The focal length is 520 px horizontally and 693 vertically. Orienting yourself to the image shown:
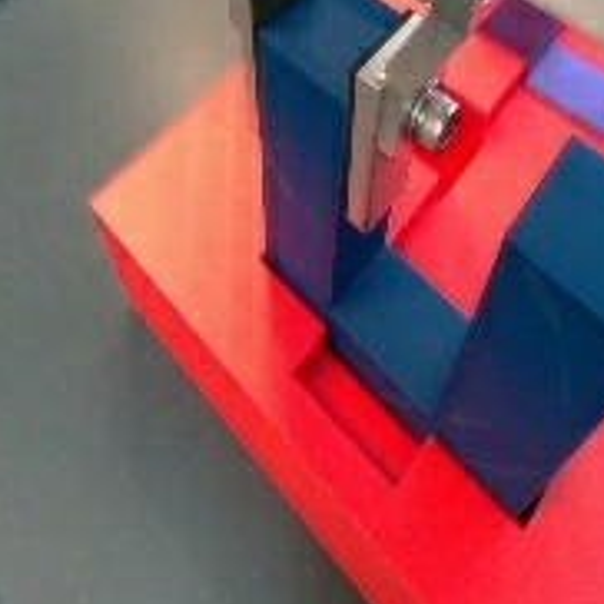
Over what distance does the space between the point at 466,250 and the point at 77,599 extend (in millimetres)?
172

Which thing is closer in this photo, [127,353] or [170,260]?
[170,260]

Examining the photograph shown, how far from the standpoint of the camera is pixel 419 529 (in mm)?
146

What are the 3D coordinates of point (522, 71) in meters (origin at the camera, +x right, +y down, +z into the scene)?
(0.098, -0.077, 0.225)

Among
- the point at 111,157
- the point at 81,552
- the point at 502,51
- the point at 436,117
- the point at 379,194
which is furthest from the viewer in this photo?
the point at 111,157

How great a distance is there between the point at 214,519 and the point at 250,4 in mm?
141

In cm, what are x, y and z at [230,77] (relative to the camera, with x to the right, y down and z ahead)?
(-3.1, -7.4, 22.3)

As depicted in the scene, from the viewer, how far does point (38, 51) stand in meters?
0.31

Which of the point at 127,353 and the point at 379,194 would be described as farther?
the point at 127,353

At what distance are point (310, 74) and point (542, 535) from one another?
11.2 cm

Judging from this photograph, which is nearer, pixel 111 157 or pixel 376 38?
pixel 376 38

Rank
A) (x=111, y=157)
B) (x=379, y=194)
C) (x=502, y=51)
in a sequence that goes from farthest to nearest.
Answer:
(x=111, y=157)
(x=502, y=51)
(x=379, y=194)

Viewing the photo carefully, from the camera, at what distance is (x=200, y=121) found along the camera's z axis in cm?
21.2

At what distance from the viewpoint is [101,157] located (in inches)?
10.91

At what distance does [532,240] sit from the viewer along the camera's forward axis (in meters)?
0.10

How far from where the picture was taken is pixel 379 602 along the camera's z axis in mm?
173

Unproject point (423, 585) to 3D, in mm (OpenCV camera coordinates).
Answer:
(32, 56, 141)

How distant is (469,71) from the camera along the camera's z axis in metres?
0.22

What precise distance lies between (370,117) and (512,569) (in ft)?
0.32

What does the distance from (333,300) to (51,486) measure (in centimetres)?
12.8

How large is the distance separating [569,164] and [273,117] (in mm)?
74

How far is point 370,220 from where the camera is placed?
5.42 inches

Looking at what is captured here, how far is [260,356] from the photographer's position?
16.8 centimetres
